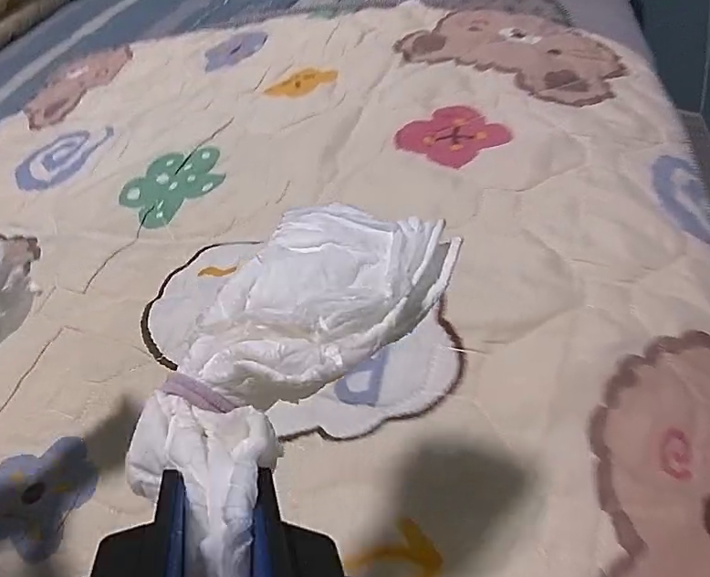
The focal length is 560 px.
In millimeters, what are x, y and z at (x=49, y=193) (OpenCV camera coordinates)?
(-291, -100, 483)

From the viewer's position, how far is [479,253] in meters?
0.320

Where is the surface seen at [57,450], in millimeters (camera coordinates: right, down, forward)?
(-164, 90, 272)

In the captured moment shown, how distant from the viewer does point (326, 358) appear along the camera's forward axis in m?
0.131

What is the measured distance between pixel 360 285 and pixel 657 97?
0.453 meters

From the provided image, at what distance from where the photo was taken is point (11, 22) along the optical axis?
55.54 inches

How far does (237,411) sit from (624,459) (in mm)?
177

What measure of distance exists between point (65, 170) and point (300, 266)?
468 millimetres

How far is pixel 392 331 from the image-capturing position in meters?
0.139

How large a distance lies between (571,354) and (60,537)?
10.55 inches

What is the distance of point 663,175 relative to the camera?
0.353 meters

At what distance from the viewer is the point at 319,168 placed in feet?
1.354

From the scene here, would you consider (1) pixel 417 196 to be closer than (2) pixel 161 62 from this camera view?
Yes

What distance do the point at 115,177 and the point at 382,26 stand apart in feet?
1.074

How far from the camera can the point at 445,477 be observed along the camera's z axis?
0.228m

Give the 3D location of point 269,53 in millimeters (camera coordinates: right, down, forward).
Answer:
(-83, -262, 581)

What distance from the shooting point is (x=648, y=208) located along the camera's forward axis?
0.327 m

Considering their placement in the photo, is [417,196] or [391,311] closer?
[391,311]

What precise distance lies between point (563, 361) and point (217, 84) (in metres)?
0.460

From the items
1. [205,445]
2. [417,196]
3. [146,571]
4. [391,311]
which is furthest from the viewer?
[417,196]

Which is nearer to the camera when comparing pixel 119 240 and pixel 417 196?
pixel 417 196

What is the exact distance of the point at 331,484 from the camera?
9.29 inches

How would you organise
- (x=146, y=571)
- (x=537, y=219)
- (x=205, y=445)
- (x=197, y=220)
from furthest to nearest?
(x=197, y=220), (x=537, y=219), (x=205, y=445), (x=146, y=571)
